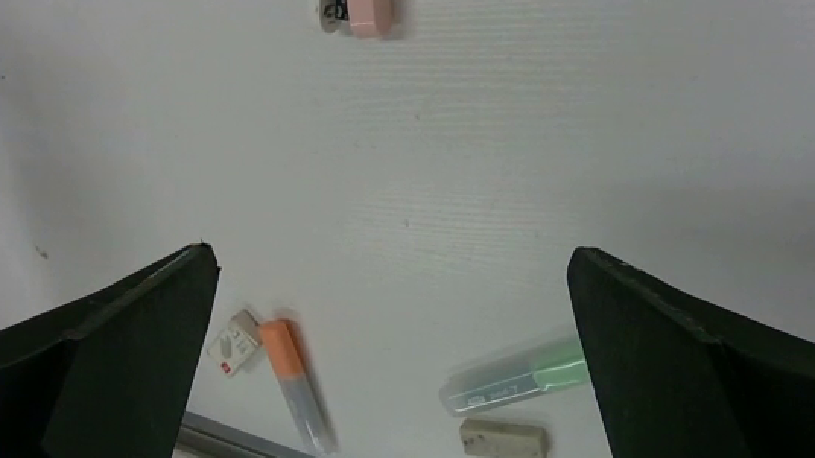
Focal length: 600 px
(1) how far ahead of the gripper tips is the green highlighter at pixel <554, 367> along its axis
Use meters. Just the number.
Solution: 0.059
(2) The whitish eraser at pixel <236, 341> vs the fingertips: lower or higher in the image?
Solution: lower
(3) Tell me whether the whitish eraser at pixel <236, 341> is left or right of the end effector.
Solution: left
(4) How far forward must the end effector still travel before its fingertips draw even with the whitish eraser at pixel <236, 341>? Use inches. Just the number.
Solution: 4.9
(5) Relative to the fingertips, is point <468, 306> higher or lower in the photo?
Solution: lower
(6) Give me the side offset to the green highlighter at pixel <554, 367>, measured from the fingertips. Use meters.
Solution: 0.094 to the right
